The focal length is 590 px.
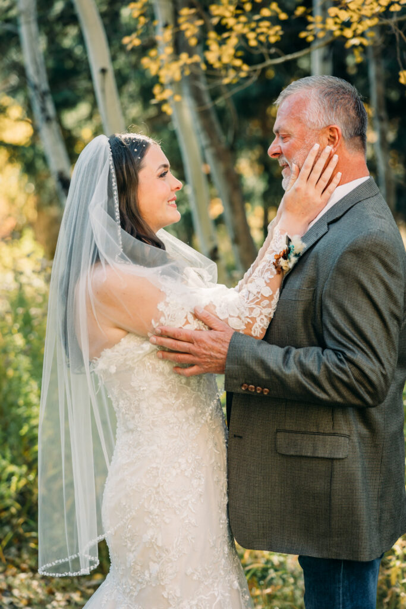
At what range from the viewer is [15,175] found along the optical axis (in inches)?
482

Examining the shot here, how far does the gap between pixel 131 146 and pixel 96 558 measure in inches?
73.8

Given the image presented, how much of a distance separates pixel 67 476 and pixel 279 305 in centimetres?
198

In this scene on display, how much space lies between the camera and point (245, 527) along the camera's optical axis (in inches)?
93.3

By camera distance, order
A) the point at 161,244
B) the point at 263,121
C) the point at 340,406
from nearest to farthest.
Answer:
1. the point at 340,406
2. the point at 161,244
3. the point at 263,121

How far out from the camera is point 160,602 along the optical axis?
2424 millimetres

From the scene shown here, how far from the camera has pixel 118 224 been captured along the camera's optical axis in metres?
2.54

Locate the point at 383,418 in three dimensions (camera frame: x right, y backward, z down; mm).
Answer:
(704, -2318, 444)

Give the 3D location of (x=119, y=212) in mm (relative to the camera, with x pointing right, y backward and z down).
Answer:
(-369, -2639, -407)

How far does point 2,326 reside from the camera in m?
5.28

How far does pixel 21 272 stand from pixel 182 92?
2.72 meters

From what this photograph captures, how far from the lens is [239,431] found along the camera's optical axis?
7.93 ft

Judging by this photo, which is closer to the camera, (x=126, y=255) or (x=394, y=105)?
(x=126, y=255)

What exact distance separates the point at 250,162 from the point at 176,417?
30.9ft

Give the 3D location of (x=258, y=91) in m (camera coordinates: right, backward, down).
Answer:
(0.91, -9.77, -3.49)

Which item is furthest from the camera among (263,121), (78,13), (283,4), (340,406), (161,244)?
(263,121)

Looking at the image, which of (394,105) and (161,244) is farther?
(394,105)

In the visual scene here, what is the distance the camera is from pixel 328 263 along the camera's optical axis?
7.33 feet

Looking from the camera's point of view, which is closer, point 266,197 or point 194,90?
point 194,90

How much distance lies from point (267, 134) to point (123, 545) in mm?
9590

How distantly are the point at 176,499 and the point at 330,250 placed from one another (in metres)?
1.18

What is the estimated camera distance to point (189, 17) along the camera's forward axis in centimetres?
536

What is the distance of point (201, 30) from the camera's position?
7781 mm
